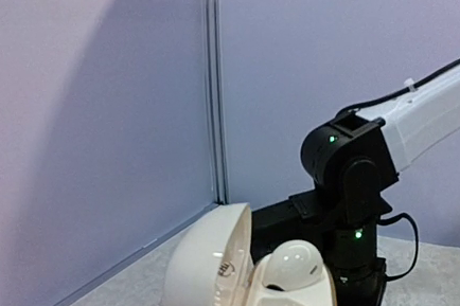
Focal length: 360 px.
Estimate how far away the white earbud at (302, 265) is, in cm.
9.6
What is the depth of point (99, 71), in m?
0.589
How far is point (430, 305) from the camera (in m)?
0.531
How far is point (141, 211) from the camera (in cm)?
73.7
